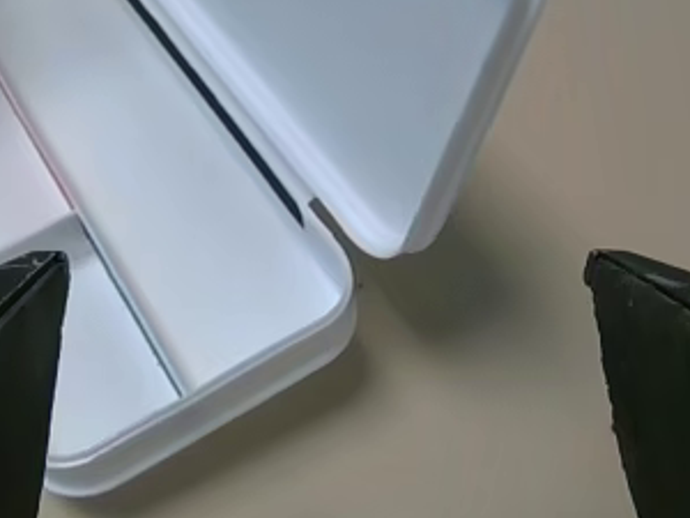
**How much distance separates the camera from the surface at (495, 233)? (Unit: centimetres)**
24.5

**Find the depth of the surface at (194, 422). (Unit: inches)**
7.8

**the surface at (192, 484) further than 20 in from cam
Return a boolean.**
False

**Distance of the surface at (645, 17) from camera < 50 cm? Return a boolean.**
True

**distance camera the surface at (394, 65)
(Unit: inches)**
7.6

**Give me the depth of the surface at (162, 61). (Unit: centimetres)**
25.5

